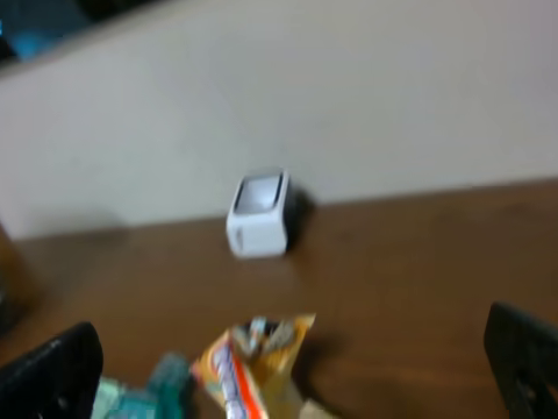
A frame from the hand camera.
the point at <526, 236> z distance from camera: 42.6 cm.
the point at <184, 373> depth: 35.7 cm.
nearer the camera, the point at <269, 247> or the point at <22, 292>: The point at <269, 247>.
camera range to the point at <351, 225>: 55.3 cm.
